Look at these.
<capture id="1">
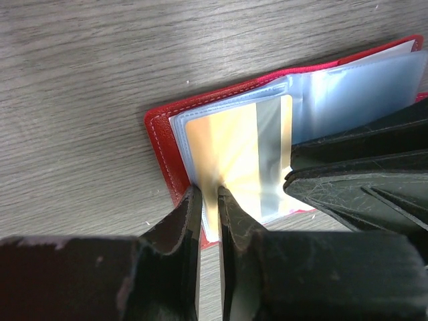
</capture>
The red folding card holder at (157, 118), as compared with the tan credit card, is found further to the left in the image.
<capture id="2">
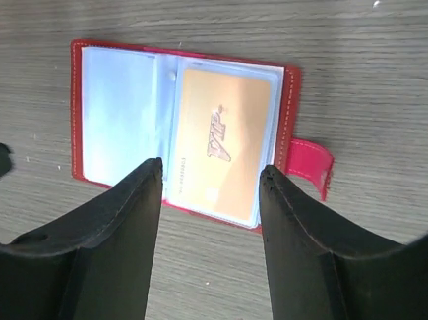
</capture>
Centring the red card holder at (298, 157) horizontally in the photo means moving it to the left.
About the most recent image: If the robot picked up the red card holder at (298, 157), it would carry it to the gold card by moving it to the left in the frame.
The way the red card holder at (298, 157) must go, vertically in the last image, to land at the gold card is up.
